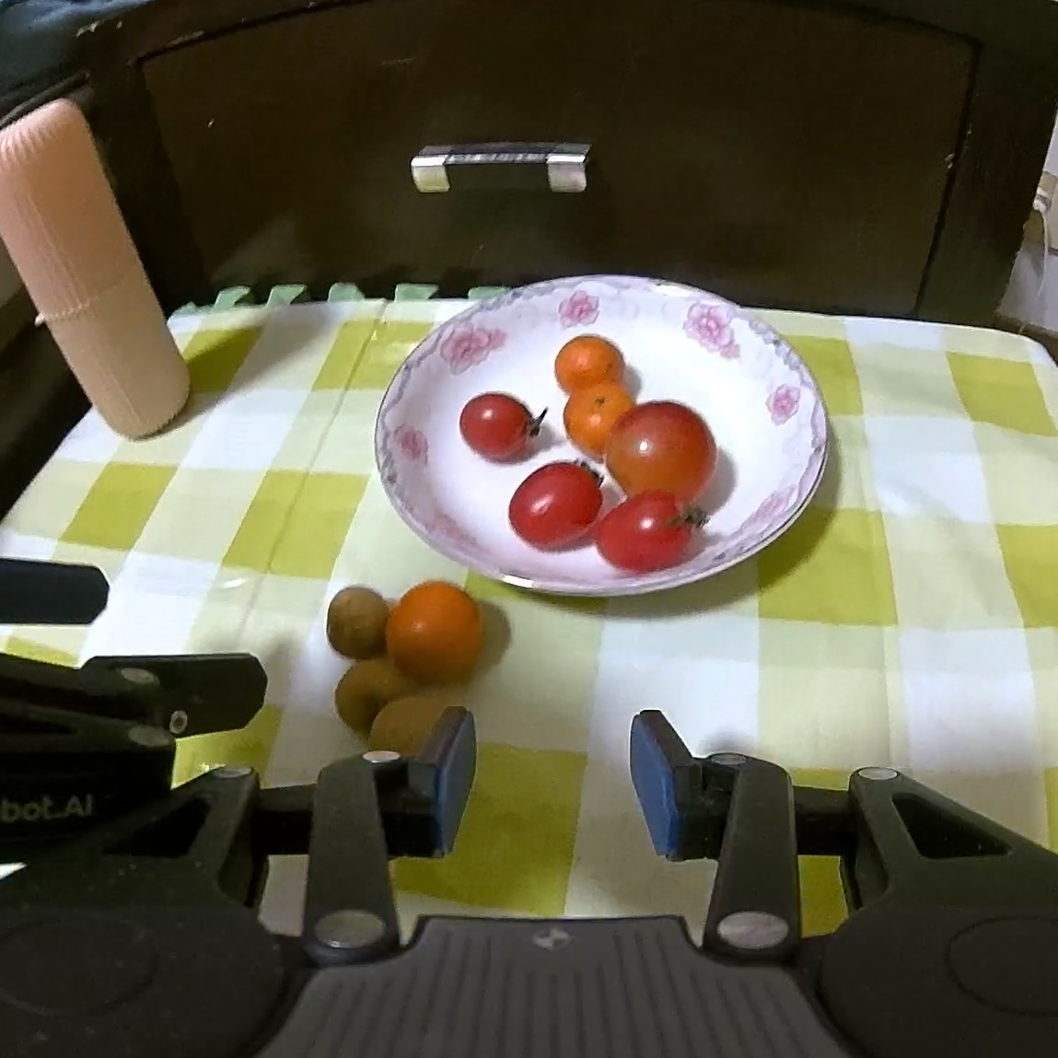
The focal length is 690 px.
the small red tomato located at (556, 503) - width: 3.3 cm
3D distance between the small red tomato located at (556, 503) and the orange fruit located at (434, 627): 6.2 cm
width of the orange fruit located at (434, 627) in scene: 3.3 cm
